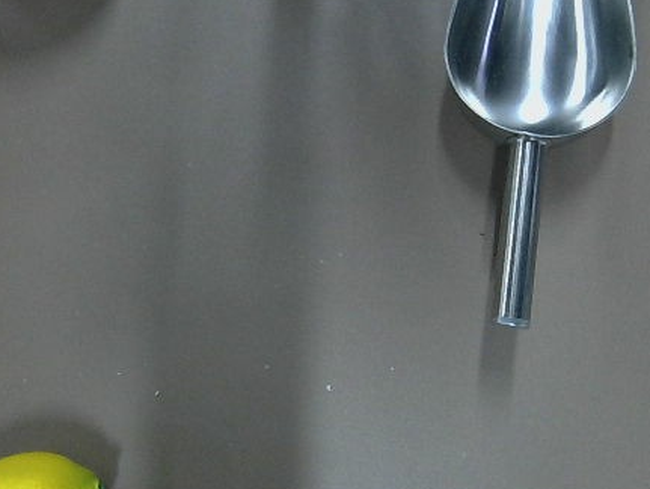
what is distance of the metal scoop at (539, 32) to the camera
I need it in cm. ~36.6 centimetres
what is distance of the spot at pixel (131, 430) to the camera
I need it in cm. ~39.5 centimetres
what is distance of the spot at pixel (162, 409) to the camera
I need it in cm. ~39.4 centimetres
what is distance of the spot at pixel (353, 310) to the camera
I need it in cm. ~38.8 centimetres
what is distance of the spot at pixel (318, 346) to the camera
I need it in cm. ~38.9 centimetres
